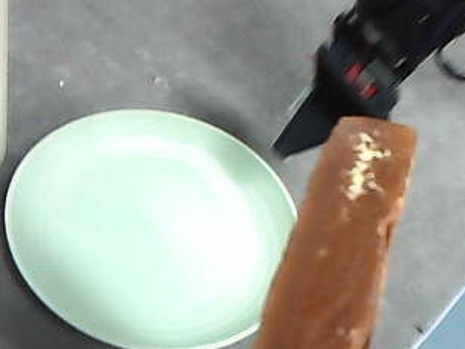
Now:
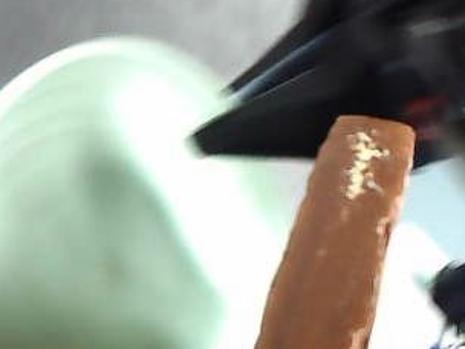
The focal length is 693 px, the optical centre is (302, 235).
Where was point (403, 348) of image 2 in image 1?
out of view
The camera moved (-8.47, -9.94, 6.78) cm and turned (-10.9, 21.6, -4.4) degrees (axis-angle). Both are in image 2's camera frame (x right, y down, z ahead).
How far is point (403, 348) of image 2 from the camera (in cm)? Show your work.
Same point in image 1: out of view, so can't triangulate
Depth ≈ 53.3 cm
